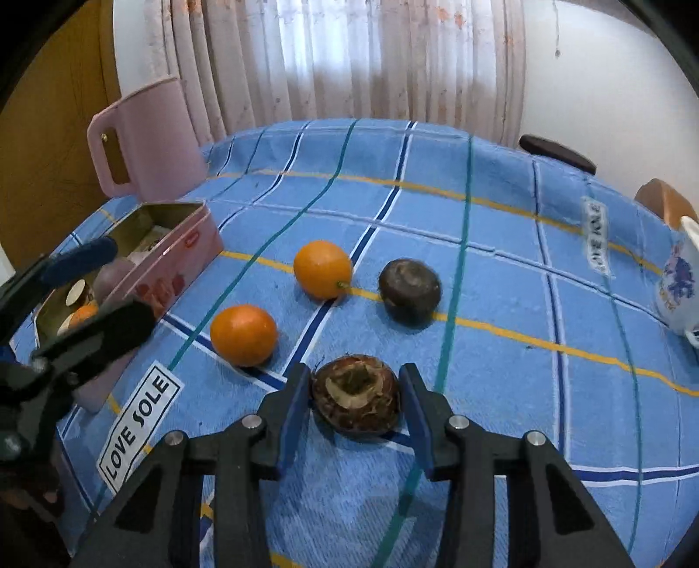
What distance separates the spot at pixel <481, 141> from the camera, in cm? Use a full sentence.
From the lens, the spot at pixel <481, 141> is about 24.5cm away.
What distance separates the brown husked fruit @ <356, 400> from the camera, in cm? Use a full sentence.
From the lens, the brown husked fruit @ <356, 400> is about 10.5cm away.
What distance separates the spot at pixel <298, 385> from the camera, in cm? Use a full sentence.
From the lens, the spot at pixel <298, 385> is about 9.9cm away.
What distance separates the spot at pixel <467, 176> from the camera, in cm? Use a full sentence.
From the lens, the spot at pixel <467, 176> is about 24.6cm away.
